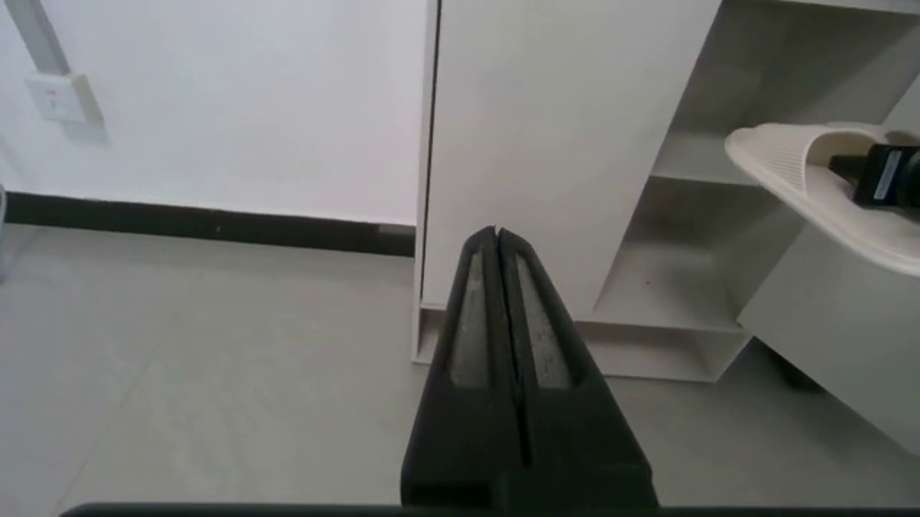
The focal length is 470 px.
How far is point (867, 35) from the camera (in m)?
0.46
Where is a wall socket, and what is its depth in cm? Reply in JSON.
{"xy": [62, 94], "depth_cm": 63.7}
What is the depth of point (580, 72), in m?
0.40
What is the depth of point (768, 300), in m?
0.57
